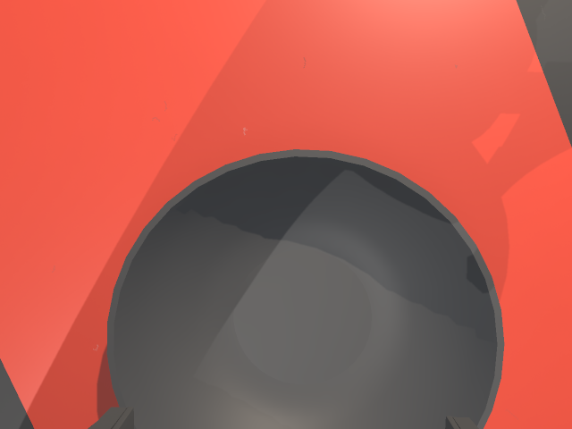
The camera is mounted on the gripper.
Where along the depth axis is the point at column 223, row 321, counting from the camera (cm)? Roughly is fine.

24 cm

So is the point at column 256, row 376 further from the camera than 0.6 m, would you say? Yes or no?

no

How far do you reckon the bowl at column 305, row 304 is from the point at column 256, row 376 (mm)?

47 mm

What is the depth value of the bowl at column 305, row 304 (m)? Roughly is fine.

0.24 m

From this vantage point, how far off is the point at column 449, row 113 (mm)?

236 mm

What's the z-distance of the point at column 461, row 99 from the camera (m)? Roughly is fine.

0.23 m

